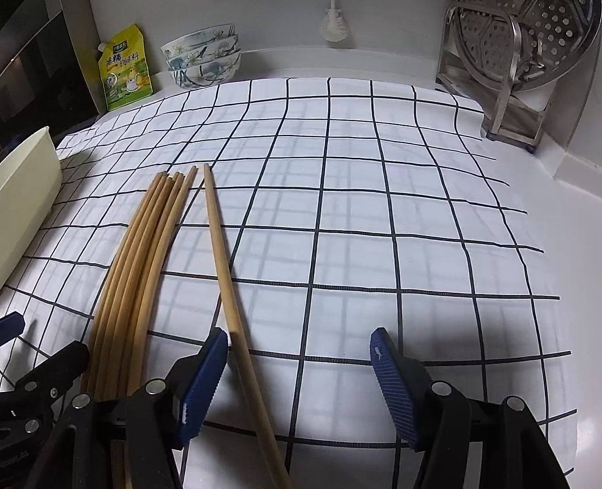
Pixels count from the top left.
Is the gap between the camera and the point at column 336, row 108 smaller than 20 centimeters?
no

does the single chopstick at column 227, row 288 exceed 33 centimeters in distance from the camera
no

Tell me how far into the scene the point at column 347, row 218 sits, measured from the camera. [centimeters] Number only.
16.9

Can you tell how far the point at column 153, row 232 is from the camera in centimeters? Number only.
17.1

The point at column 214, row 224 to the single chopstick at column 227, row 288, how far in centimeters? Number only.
5.0

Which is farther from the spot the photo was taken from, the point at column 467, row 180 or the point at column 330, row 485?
point at column 467, row 180

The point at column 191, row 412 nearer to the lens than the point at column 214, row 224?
yes

